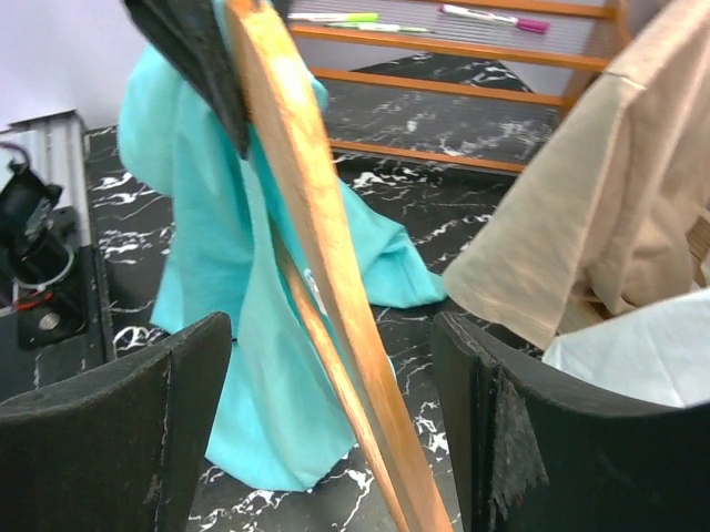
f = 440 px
| pixel column 548, row 163 observed depth | 9.5 inches |
| pixel column 28, row 324 camera range | 18.7 inches |
| depth reading for pixel column 531, row 510 | 3.1 inches |
